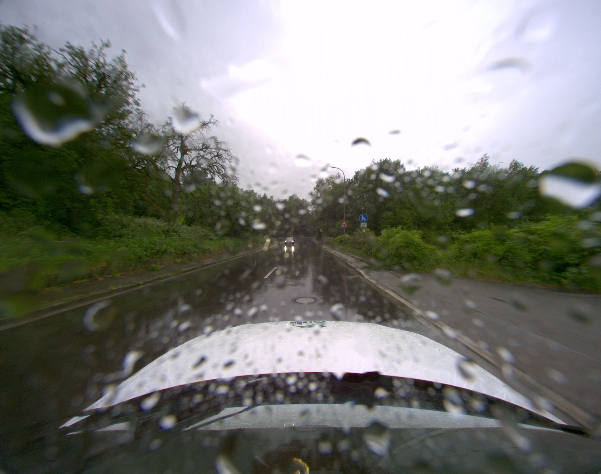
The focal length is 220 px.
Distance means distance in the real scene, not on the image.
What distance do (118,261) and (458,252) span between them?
515 inches

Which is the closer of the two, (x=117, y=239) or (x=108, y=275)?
(x=108, y=275)

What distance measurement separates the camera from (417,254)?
8927 mm

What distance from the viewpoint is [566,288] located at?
6.50 meters

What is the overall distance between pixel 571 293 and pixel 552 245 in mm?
2364

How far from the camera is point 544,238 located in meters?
7.74

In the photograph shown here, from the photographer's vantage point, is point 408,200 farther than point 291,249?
No

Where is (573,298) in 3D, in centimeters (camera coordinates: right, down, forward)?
(623, 144, 522)

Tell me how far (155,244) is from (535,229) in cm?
1600

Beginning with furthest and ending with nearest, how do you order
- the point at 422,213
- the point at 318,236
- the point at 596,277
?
the point at 318,236
the point at 422,213
the point at 596,277

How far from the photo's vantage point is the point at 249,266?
3500 centimetres

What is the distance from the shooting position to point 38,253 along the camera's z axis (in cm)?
685

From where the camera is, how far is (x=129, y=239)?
10.3m

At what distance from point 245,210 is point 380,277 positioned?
19471mm

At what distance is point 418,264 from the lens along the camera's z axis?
8810 mm

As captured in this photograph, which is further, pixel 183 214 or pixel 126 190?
pixel 183 214

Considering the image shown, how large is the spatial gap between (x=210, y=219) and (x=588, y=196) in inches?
2166

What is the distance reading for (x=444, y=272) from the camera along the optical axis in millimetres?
8154

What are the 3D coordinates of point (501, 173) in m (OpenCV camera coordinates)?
(29.05, -9.13, 33.22)

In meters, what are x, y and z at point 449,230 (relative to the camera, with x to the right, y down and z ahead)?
(19.20, -0.64, 29.82)

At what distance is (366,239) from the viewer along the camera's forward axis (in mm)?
15461

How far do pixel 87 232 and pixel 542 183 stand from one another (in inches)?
2189

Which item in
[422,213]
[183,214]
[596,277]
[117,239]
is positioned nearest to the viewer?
[596,277]
